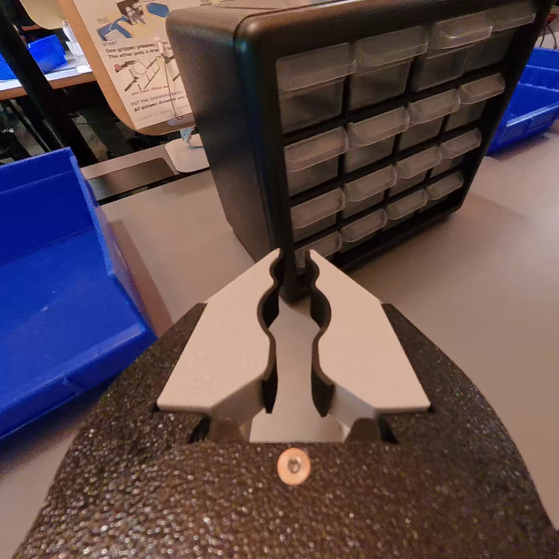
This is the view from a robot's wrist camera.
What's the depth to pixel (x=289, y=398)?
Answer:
It's roughly 0.221 meters from the lens.
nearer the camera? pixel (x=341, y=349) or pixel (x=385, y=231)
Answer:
That would be pixel (x=341, y=349).
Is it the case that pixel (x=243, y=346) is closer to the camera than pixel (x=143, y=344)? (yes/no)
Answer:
Yes
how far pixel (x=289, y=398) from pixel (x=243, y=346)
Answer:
Best guess: 0.162 meters.
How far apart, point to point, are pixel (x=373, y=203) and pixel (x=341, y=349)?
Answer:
Best guess: 0.223 meters.
